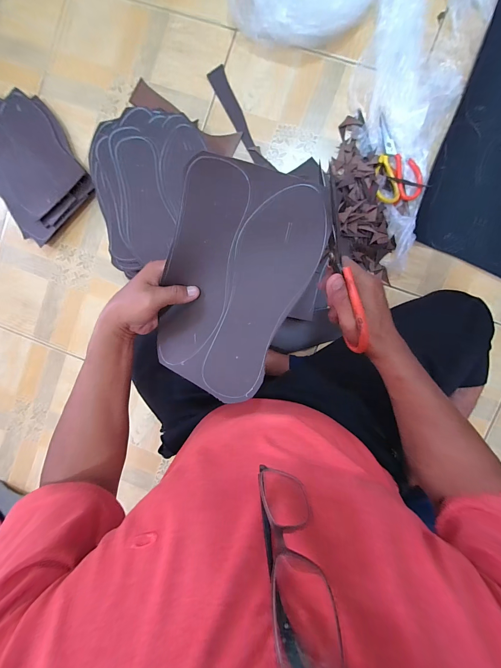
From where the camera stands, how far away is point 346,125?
57.8cm

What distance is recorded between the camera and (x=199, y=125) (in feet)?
1.98

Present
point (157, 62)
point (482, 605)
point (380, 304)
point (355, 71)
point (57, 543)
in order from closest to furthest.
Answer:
point (482, 605) < point (57, 543) < point (380, 304) < point (355, 71) < point (157, 62)

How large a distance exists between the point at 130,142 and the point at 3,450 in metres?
0.78

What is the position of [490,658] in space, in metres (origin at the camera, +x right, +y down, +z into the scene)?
(0.134, 0.181, 0.154)

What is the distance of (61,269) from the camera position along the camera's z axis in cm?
65.8

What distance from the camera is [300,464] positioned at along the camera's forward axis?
29.1cm

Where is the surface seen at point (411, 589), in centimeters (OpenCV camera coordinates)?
(10.6, 17.0, 18.3)

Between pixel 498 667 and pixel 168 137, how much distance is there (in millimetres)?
717

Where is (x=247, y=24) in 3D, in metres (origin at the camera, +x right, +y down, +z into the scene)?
(-0.006, -0.637, 0.569)

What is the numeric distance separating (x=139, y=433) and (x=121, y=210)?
0.50 m

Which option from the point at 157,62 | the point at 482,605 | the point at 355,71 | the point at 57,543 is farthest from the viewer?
the point at 157,62

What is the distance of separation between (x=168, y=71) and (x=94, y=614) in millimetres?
875

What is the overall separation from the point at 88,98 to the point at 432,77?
2.381 ft

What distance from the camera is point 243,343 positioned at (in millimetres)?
327

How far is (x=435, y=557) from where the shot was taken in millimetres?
204

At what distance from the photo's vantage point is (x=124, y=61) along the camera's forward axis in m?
0.62

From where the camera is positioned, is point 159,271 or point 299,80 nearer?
point 159,271

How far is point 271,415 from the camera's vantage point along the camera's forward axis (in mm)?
369

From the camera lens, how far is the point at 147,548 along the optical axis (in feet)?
0.67

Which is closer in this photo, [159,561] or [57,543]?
[159,561]

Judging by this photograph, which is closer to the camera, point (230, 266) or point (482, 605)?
point (482, 605)

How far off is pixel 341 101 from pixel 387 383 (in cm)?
58.9
